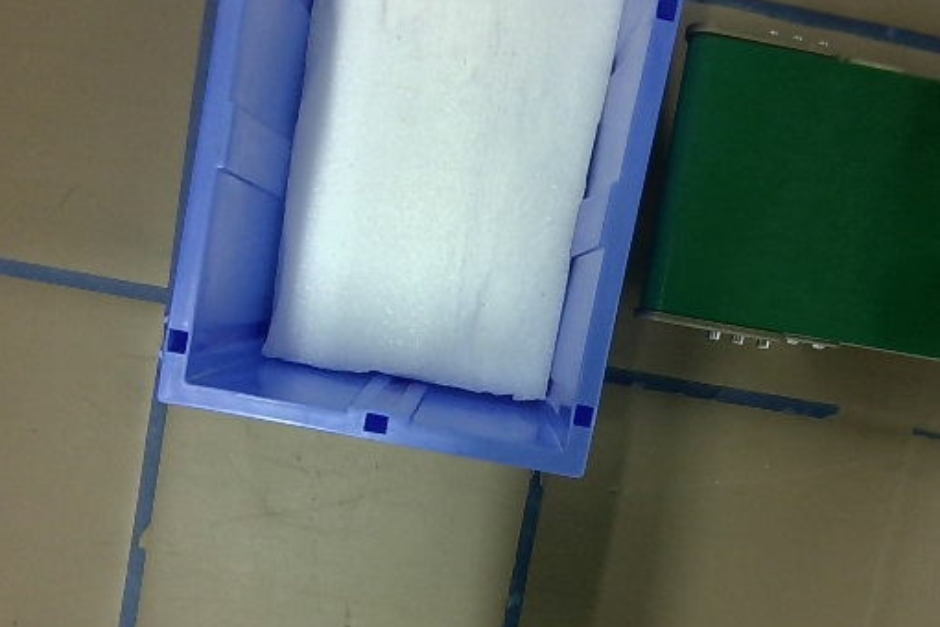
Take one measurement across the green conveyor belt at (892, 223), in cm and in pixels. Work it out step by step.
Real size ≈ 14.5 cm
Edges: (872, 346), (917, 80)
Size in pixels = √((917 − 872)² + (346 − 80)²) = 270 px
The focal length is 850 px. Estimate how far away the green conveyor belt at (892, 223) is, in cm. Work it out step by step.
Distance from the camera = focal length × real size / size in pixels = 850 × 14.5 / 270 = 45.6 cm
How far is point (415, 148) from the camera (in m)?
0.488
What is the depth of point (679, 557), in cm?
55.8
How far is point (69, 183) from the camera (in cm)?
51.0
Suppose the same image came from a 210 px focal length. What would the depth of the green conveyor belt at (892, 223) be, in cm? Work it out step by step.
Distance from the camera = focal length × real size / size in pixels = 210 × 14.5 / 270 = 11.3 cm
